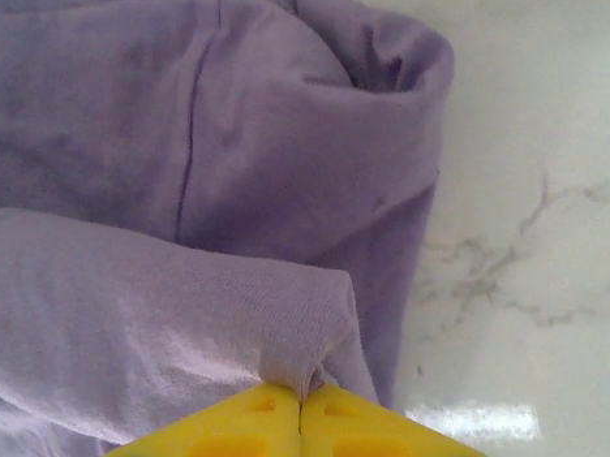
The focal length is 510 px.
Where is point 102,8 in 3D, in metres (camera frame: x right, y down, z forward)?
(-0.075, -0.081, 0.184)

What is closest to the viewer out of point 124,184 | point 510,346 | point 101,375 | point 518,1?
point 101,375

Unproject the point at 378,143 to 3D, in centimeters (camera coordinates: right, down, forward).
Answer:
(2.2, -2.6, 15.5)

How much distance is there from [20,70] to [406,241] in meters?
0.164

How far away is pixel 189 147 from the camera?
0.602 feet

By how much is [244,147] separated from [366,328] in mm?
75

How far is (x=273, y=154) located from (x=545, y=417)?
0.130 metres

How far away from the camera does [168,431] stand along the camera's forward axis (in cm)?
7.3

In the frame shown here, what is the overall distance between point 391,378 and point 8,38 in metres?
0.198

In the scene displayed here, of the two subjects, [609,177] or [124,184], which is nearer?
[609,177]

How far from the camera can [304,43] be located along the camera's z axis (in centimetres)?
16.3

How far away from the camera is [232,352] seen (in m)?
0.100

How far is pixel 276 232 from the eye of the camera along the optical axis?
6.69 inches

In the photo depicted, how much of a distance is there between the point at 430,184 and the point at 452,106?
26 millimetres

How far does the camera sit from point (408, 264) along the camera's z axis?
6.86 inches

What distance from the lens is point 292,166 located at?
6.50 inches

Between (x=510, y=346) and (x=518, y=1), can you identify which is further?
(x=510, y=346)

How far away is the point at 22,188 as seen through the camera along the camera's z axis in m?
0.212

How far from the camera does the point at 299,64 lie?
0.529 feet

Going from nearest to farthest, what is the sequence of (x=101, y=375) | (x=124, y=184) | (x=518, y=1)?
(x=101, y=375) → (x=518, y=1) → (x=124, y=184)

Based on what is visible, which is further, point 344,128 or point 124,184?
point 124,184

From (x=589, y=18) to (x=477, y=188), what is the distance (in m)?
0.059

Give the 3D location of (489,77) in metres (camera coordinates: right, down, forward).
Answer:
(0.058, -0.047, 0.159)
